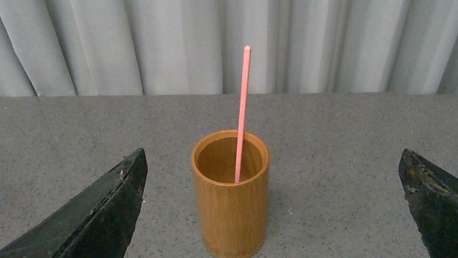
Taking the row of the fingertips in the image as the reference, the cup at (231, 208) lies below it.
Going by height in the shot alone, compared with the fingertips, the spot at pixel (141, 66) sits higher.
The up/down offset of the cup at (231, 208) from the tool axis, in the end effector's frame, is 7 inches down.
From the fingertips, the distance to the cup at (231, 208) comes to 9 inches.
